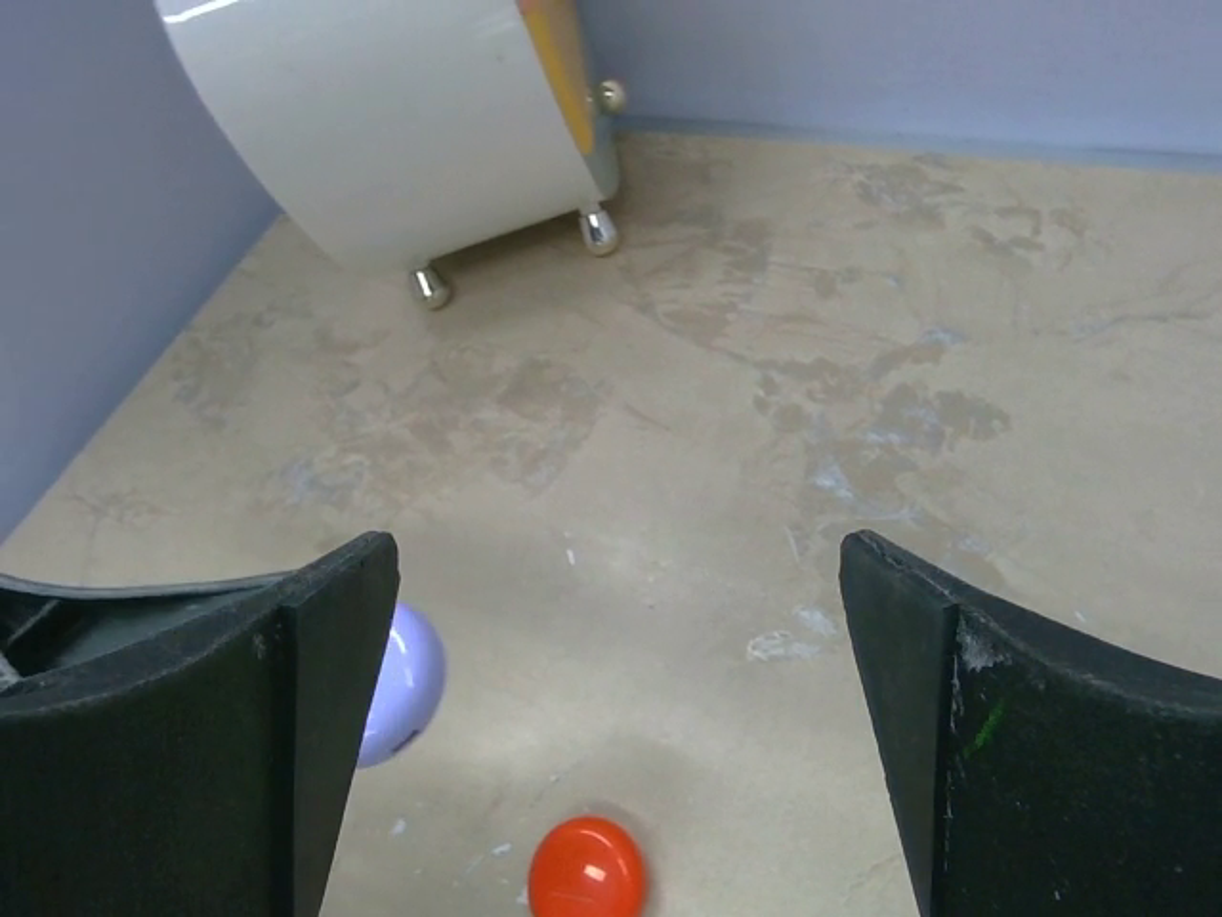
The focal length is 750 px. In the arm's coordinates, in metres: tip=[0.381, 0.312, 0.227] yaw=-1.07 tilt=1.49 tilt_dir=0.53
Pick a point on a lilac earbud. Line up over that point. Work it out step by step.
Lilac earbud: at (409, 688)
Spot straight below the gripper: (767, 771)
Offset right in the image ≈ -0.083 m
Offset up in the image ≈ -0.002 m
Image right, in the arm's axes = (cos(yaw), sin(yaw)) = (cos(-1.07), sin(-1.07)) = (0.480, -0.877)
Image up, in the arm's axes = (-sin(yaw), cos(yaw)) = (0.877, 0.480)
Move = offset right · image right + offset up · image up = -0.083 · (0.480, -0.877) + (-0.002) · (0.877, 0.480) = (-0.042, 0.072) m
Target = tip + move = (0.381, 0.312) + (-0.042, 0.072) = (0.339, 0.384) m
Distance to move = √((-0.042)² + 0.072²) = 0.083 m
Lined up before moving (within 0.02 m)? 0.083 ≥ 0.02, so no
